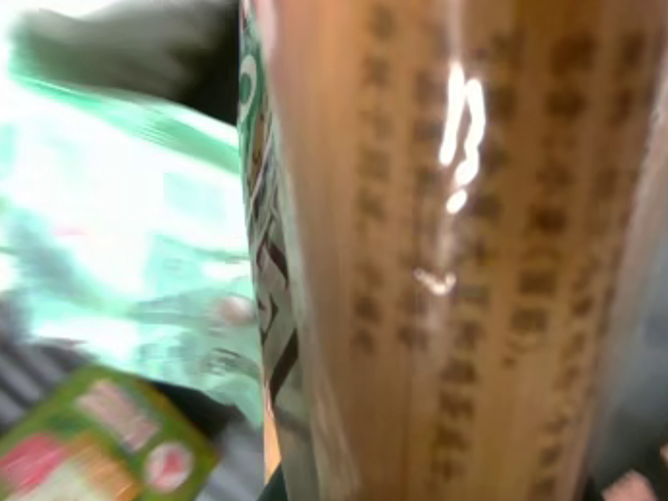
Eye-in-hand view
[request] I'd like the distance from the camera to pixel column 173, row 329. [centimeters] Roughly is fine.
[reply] 19cm, roughly.
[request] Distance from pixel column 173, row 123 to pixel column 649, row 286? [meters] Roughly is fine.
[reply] That's roughly 0.15m.
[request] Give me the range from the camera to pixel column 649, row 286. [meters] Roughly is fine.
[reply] Estimated at 0.20m.
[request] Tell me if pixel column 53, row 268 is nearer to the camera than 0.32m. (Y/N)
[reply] Y
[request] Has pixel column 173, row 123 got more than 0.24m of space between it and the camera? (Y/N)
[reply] N
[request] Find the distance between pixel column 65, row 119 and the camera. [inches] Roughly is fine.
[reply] It's about 6in away.
